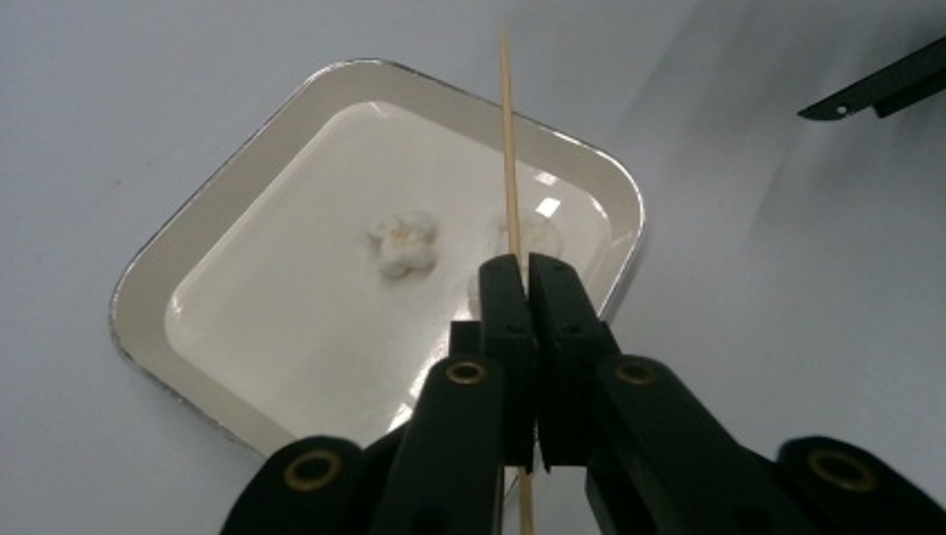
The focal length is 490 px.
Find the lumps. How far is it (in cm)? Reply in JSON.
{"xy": [404, 244], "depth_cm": 17.5}
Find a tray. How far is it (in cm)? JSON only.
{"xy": [204, 255], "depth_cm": 18.7}
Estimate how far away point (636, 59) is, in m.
0.230
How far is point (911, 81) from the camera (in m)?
0.139
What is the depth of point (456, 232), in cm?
18.9
